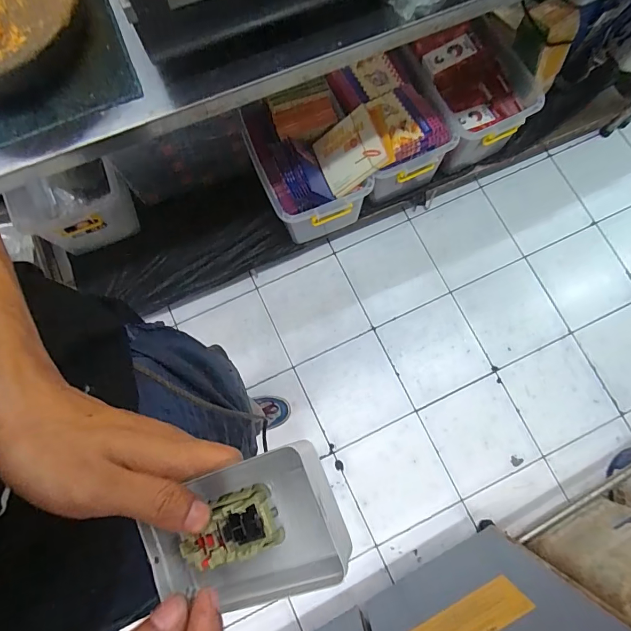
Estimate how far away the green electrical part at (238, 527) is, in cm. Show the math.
Edges: (179, 547), (277, 511)
Real size ≈ 5.3 cm
Size in pixels = sqrt((277 - 179)^2 + (547 - 511)^2) = 104 px
Focal length ≈ 390 px
Depth = focal length * real size / size in pixels = 390 * 5.3 / 104 = 19.9 cm
